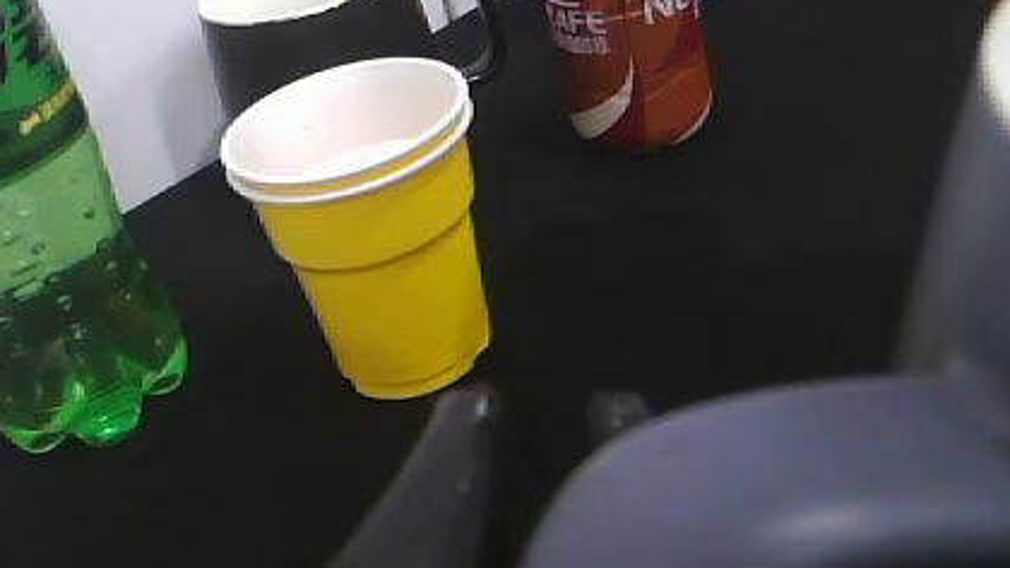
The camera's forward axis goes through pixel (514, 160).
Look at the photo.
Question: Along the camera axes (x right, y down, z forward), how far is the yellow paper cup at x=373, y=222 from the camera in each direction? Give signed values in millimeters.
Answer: (-37, 17, 313)

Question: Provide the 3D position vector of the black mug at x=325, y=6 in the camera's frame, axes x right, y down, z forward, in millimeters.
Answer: (-68, -55, 424)

